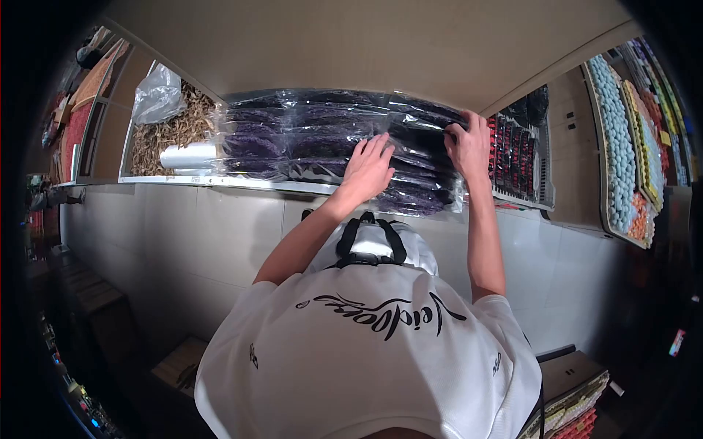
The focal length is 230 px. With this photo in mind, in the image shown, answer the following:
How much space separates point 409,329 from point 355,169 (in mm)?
308

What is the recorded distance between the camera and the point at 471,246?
0.426 m

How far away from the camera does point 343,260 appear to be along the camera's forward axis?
0.442 m

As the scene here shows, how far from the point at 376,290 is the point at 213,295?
2.299 meters

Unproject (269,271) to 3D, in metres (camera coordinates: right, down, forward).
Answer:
(-0.173, 0.067, 0.381)

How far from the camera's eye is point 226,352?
7.12 inches

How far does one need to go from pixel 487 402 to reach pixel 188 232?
2.472 m

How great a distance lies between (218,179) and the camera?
0.587 metres

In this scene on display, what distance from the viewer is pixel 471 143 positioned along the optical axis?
35.5cm

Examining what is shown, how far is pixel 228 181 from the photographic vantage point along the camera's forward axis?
0.583m

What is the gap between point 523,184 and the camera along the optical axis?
520 millimetres

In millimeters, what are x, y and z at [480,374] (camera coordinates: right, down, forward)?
(119, 144, 174)

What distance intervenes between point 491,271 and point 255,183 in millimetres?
646

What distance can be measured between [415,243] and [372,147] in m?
0.245

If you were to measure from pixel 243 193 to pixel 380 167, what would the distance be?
152.8cm

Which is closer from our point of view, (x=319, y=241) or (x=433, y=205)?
(x=319, y=241)

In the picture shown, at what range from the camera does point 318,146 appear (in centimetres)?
50.1

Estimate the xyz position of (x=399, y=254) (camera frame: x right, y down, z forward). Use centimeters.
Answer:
(7.3, 4.2, 46.7)

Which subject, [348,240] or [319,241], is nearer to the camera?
[319,241]

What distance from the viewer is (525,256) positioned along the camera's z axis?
69.93 inches
